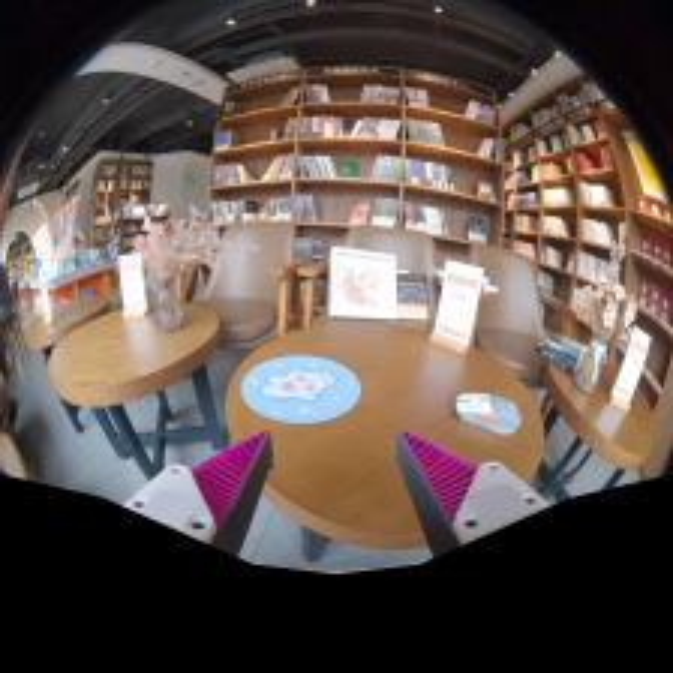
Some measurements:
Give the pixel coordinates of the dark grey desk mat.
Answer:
Not in the image
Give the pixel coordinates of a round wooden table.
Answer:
(362, 452)
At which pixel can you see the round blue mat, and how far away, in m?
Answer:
(301, 386), 0.4 meters
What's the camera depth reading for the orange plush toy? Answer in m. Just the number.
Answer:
Not in the image
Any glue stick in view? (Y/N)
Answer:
N
